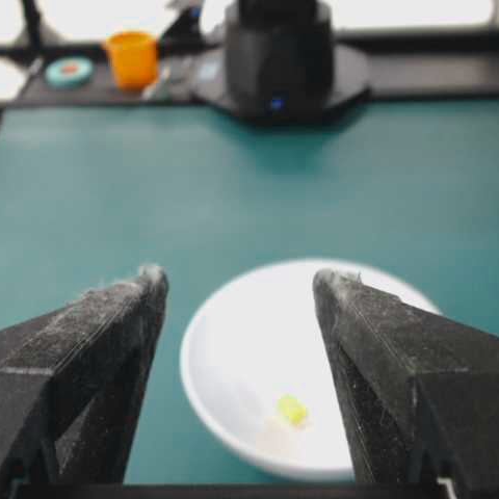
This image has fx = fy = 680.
Would the orange cup at pixel (132, 49) make it through a 4 inches-wide passage? True or false?
=> true
Say the depth of the orange cup at pixel (132, 49). Measure in inches. Digits only.
=> 29.9
Tell me the distance between the white bowl at pixel (252, 343) and the orange cup at pixel (132, 49). Measure in inches. Digits only.
=> 18.0
